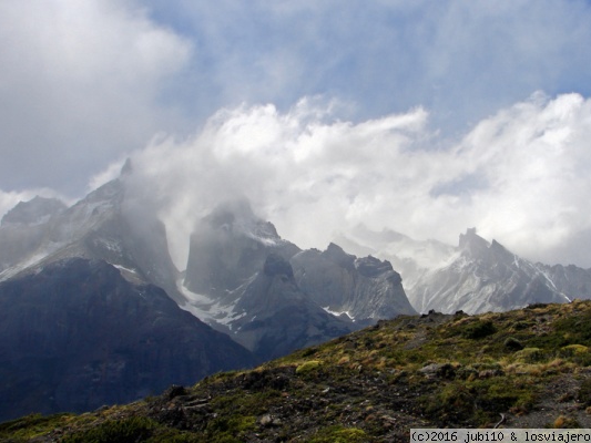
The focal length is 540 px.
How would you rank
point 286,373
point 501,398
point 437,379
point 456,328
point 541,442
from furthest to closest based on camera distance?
point 456,328, point 286,373, point 437,379, point 501,398, point 541,442

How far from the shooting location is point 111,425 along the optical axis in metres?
30.9

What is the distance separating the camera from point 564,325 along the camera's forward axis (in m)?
44.8

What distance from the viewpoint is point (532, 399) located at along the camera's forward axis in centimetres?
2634

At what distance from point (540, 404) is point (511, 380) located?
3.80 metres

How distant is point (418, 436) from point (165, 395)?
65.7ft

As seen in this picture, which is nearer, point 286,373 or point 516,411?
point 516,411

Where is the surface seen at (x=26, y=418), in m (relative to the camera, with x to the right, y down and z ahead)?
(-23.23, 16.98, 46.28)

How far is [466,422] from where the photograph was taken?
82.9 feet

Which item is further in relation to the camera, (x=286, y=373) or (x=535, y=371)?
(x=286, y=373)

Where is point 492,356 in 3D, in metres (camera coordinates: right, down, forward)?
(14.36, 9.81, 39.23)

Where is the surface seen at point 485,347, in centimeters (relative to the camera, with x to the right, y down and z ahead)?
(1488, 989, 4233)

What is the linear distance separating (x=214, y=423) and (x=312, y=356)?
26377mm

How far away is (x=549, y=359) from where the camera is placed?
34.6 m

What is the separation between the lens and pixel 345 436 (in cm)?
2498

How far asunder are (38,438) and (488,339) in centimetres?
3513

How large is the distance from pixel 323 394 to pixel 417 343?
20.4 meters

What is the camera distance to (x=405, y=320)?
70.2 metres

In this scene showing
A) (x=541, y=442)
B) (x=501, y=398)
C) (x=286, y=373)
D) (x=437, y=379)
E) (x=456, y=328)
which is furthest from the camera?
(x=456, y=328)

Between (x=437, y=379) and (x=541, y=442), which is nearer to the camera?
(x=541, y=442)

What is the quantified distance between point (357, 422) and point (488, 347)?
1951 centimetres

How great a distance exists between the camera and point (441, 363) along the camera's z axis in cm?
3642

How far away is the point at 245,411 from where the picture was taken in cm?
3084
